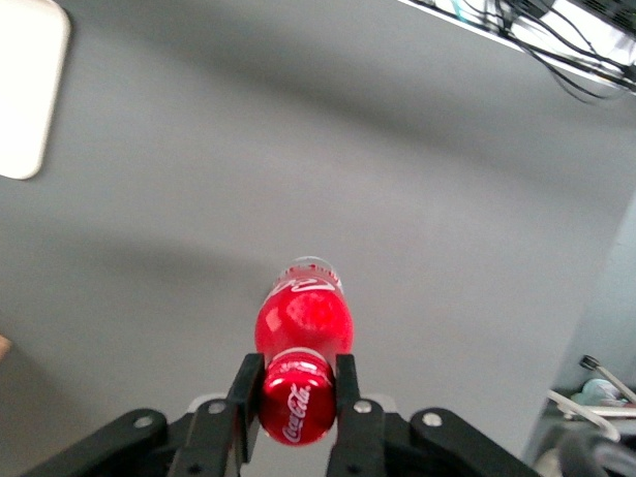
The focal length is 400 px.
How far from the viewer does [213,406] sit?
0.358ft

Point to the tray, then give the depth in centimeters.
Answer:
[20, 86], 58.4 centimeters

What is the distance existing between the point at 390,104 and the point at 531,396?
612 millimetres

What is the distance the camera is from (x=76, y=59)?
1.925ft

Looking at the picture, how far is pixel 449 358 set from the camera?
2.391 feet

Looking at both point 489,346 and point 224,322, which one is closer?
point 224,322

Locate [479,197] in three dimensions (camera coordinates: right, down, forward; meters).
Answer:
(0.278, -0.070, 0.684)

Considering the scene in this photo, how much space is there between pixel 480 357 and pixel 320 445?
33.9cm

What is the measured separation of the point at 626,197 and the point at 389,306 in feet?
1.552

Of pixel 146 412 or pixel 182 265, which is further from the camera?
pixel 182 265

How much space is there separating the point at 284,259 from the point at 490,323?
1.296 feet

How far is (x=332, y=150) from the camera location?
64.6 cm

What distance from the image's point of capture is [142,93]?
60.3 cm

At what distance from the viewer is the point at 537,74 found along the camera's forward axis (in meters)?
0.661

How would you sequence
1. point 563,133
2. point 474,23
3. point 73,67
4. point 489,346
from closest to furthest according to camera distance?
1. point 73,67
2. point 474,23
3. point 563,133
4. point 489,346

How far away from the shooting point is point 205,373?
0.686 m

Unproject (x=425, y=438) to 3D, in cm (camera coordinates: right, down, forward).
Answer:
(2.6, 4.9, 9.7)

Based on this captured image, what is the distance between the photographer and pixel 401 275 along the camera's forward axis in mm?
693
